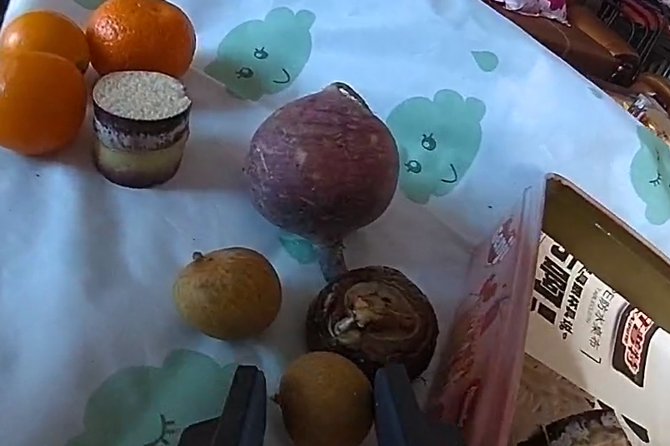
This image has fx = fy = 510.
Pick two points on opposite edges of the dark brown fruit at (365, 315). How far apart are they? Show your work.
True size ≈ 3.8 cm
Endpoints: (317, 295), (435, 344)
Size in the image = √((435 - 317)² + (344 - 295)²) = 128 px
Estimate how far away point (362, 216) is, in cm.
15.9
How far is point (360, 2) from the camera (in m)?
0.238
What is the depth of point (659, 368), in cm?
19.9
